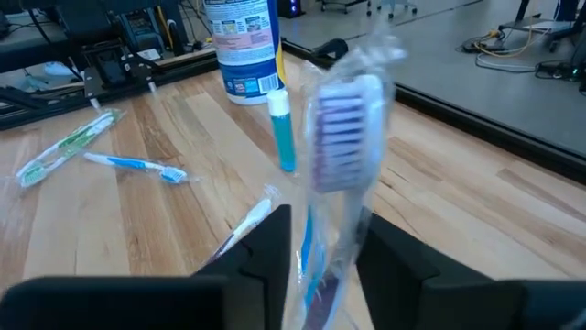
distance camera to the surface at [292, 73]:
59 cm
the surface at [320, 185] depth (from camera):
8 cm
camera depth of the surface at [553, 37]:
283 cm
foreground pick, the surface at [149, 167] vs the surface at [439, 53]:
The surface at [149, 167]
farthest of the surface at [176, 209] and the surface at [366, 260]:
The surface at [176, 209]
